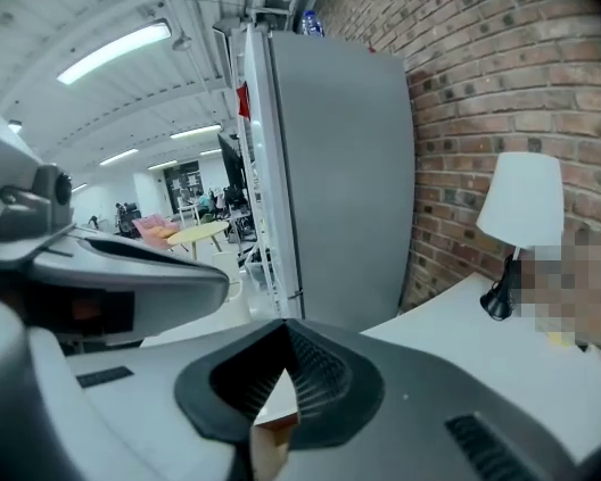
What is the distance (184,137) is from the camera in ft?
10.262

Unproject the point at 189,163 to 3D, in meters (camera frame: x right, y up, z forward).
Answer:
(-2.660, 1.871, 3.448)

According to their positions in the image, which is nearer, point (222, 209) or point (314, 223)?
point (314, 223)

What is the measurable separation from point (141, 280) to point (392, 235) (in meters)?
0.703

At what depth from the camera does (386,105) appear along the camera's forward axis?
44.7 centimetres

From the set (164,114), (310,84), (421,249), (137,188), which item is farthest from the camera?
(137,188)

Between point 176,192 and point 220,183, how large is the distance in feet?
3.733

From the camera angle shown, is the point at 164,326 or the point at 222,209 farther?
the point at 222,209

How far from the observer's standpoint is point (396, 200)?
57.5cm

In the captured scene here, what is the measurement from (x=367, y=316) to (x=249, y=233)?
10.307 ft

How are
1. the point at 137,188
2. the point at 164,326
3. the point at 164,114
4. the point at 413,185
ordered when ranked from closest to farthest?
the point at 164,326 < the point at 413,185 < the point at 164,114 < the point at 137,188

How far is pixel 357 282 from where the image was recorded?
64.2cm

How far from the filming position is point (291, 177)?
447 millimetres

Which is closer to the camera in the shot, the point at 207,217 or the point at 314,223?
the point at 314,223

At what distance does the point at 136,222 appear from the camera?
88.74 inches

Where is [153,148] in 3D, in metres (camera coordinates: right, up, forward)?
(-3.480, 2.195, 2.948)

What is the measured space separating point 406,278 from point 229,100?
148.61 inches

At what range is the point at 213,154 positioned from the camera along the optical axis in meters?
3.538

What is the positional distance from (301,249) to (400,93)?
648mm

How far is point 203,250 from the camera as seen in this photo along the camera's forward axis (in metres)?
2.993

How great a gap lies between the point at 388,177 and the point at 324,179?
24.2 centimetres

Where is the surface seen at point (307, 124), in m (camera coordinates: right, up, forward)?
(0.024, 0.313, 0.410)

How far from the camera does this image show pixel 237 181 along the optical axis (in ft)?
6.598
